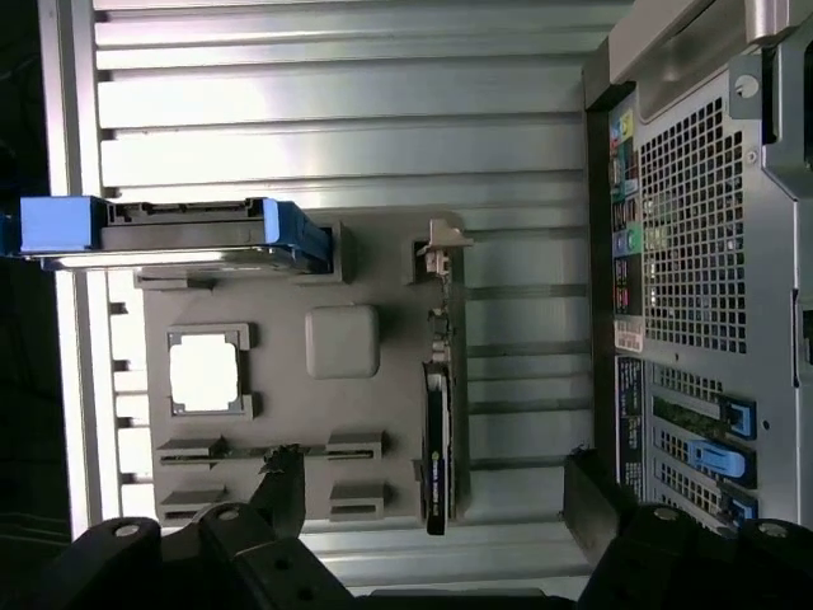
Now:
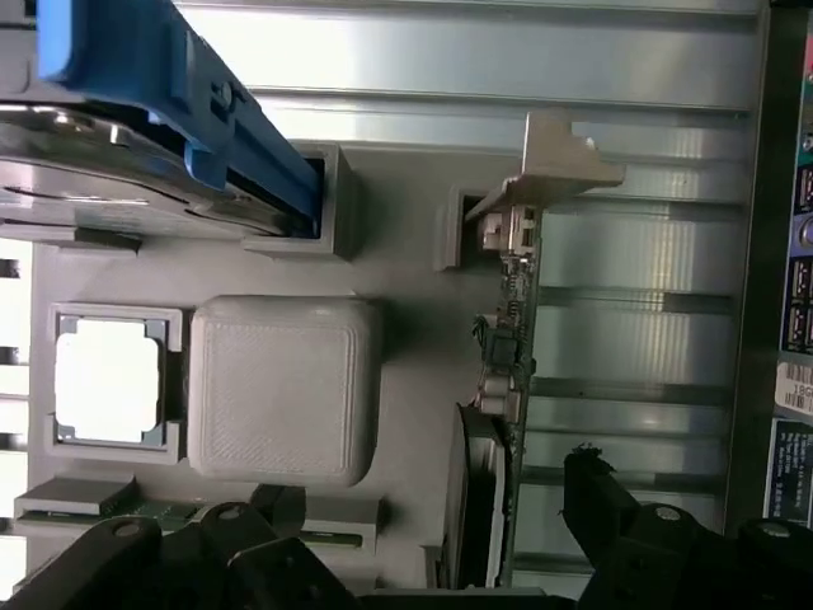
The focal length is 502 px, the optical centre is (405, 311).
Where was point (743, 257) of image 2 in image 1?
[588, 259]
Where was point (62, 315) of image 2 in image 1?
[171, 334]
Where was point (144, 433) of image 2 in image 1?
[230, 403]
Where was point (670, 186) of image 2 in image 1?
[542, 218]
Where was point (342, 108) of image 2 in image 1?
[334, 187]
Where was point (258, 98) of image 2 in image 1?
[280, 185]
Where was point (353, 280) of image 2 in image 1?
[352, 295]
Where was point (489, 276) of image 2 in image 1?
[435, 286]
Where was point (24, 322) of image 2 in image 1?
[136, 341]
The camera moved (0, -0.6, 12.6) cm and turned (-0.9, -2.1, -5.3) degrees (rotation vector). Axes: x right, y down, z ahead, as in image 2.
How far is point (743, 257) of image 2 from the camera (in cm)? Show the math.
In image 1: (588, 259)
Lens distortion: small
With the camera's turn undone = (588, 259) rotated by (0.9, 2.1, 5.3) degrees = (614, 268)
Shift in x = 614 - 743 = -129 px
Pixels from centre = 614 - 405 = 209 px
Depth = (focal length · move right - pixels from centre · move ahead) / shift = (502 · 0 - 209 · 12.6) / (-129) = (0 - 2633.4) / (-129) = -2633.4 / (-129) = 20.4 cm
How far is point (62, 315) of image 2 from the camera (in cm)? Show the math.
In image 1: (171, 334)
Lens distortion: small
With the camera's turn undone = (171, 334) rotated by (0.9, 2.1, 5.3) degrees = (192, 305)
Shift in x = 192 - 62 = 130 px
Pixels from centre = 192 - 405 = -213 px
Depth = (focal length · move right - pixels from centre · move ahead) / shift = (502 · 0 - (-213) · 12.6) / 130 = (0 - (-2683.8)) / 130 = 2683.8 / 130 = 20.6 cm
